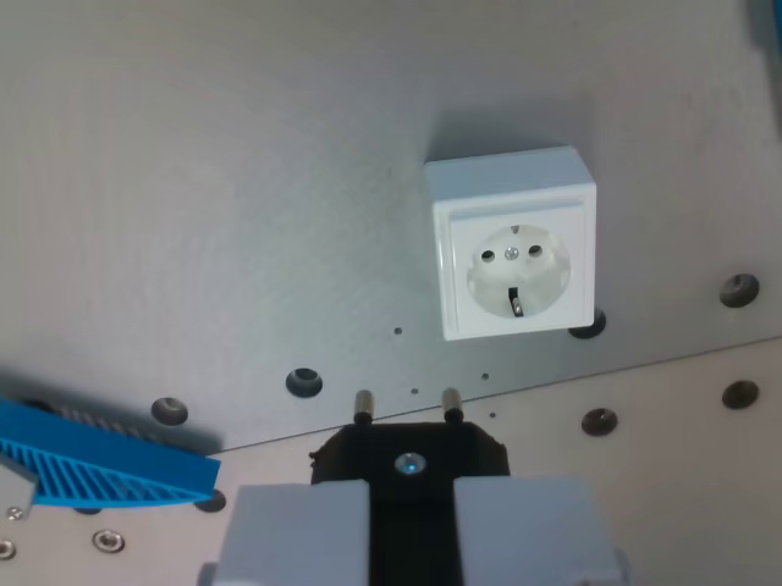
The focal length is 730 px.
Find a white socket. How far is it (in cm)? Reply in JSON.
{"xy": [515, 214], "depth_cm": 27.7}
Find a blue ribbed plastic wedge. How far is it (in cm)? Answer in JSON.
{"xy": [88, 466], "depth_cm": 34.3}
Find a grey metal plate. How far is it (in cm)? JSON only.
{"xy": [215, 222], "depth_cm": 32.5}
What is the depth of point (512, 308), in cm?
30.0
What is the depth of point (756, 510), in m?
0.412
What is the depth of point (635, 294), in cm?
34.7
